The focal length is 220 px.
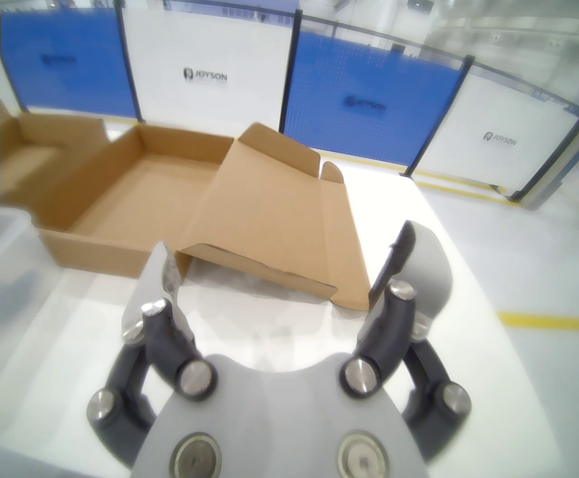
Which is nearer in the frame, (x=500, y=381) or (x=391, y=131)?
(x=500, y=381)

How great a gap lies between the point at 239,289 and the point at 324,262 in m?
0.129

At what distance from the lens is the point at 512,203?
2473 millimetres

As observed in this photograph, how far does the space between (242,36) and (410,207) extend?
2.093 meters

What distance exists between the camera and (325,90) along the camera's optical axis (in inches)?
76.87

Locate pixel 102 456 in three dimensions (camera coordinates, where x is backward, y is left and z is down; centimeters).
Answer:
(-16.5, 15.4, 19.3)

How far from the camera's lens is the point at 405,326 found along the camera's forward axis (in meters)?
0.064

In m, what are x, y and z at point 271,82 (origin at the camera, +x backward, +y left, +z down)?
(-1.950, 0.104, -1.374)

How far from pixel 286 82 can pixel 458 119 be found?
1765 mm

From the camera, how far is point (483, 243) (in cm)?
184.0

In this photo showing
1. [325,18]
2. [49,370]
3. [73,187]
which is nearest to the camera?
[49,370]

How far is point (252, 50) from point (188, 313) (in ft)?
7.400

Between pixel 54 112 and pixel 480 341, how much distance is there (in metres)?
3.739

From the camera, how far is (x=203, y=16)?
5.394 feet

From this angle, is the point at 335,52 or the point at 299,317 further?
the point at 335,52

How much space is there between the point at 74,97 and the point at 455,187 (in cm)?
435.7

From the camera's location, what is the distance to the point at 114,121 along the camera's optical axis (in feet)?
7.528

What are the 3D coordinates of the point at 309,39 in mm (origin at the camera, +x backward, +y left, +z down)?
(-1704, -222, -1585)

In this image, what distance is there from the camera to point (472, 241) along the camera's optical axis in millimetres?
1831

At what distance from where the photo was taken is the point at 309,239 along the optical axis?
1.126ft

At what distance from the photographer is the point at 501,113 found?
1.954 metres

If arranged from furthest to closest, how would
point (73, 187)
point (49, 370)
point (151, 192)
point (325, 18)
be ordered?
1. point (325, 18)
2. point (151, 192)
3. point (73, 187)
4. point (49, 370)

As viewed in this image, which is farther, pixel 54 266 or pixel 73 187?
pixel 73 187
